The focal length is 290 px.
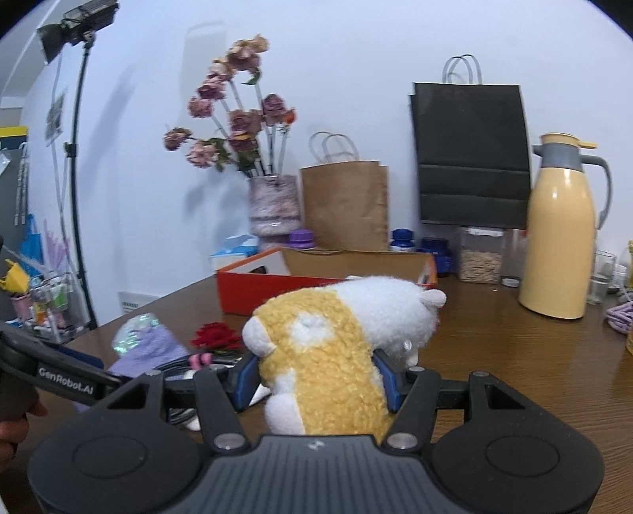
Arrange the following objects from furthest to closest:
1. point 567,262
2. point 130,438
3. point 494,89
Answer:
point 494,89 → point 567,262 → point 130,438

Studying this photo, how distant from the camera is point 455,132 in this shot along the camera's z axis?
50.7 centimetres

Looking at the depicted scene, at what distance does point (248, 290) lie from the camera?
431 mm

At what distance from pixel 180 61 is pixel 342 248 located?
0.928 meters

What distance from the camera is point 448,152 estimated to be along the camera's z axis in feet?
1.715

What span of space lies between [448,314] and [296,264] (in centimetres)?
34.1

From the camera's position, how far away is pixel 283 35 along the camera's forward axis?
2.071ft

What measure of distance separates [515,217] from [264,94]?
2.385 ft

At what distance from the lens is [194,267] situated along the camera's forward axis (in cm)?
96.0

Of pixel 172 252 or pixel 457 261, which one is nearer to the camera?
pixel 457 261

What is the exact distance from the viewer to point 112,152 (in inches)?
38.13

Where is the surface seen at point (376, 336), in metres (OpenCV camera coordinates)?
(0.028, 0.024, 0.136)

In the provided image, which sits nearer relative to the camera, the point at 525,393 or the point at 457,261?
the point at 525,393

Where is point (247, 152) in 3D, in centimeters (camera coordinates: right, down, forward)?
(-17.0, -31.9, 64.2)

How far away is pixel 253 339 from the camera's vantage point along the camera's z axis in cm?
12.3

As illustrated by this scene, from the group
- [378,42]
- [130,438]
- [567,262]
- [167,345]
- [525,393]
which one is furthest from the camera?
[378,42]

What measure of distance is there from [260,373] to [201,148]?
636mm

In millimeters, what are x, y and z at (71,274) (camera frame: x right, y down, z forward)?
(-1470, -64, 1297)

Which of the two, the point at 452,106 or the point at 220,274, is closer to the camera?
the point at 220,274

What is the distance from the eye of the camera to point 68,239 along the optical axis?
1.229 m

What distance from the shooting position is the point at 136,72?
2.699ft

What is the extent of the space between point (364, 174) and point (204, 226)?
55.1cm

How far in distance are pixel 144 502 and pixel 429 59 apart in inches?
33.72
